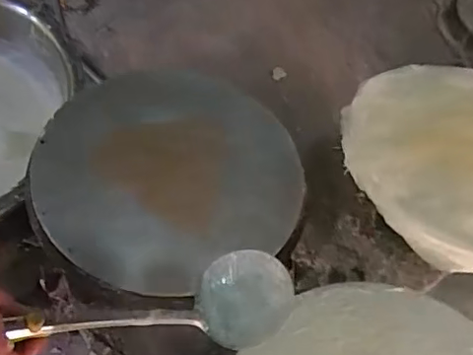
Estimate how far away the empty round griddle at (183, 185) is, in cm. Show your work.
Edges: (29, 183), (306, 183)
Real span ~ 41.8 cm
Span in the image = 306 - 29 = 277 px
Focal length ~ 560 px
Distance = focal length * real span / span in the image = 560 * 41.8 / 277 = 84.5 cm
